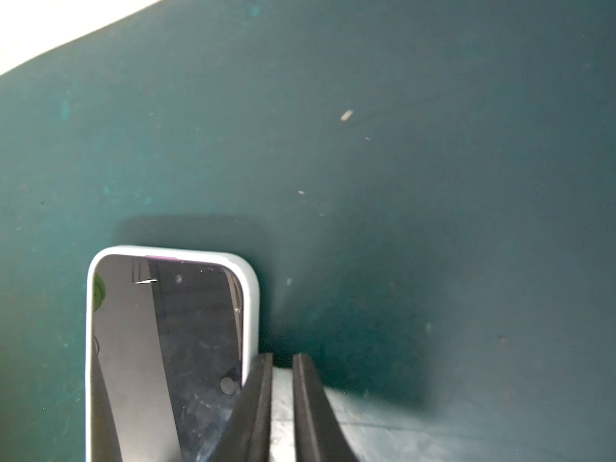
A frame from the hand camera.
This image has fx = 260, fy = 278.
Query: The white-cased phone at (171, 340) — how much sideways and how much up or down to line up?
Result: Go 43 millimeters to the left and 2 millimeters up.
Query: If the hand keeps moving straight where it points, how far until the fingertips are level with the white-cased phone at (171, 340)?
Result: 11 millimeters along the approach axis.
